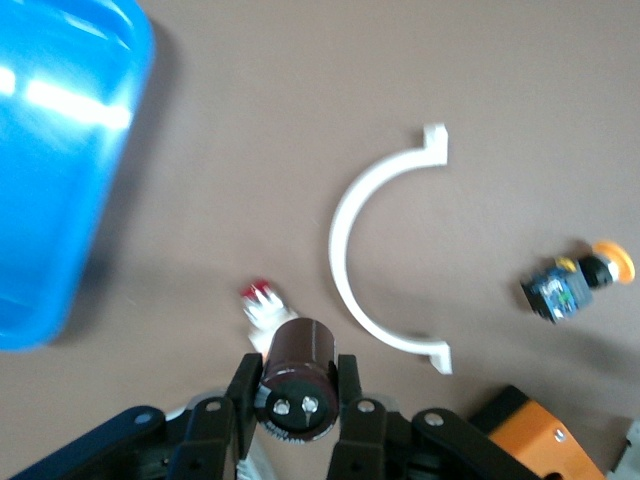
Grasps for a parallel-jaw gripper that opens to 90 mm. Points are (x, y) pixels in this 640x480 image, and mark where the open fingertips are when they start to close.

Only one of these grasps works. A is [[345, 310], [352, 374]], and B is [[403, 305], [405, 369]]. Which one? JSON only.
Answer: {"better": "B", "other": "finger_hits_object"}

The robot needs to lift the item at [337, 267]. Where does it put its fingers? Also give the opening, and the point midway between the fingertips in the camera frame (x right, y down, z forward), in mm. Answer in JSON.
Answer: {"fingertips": [[316, 259], [356, 256]], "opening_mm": 33, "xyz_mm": [11, 11, 314]}

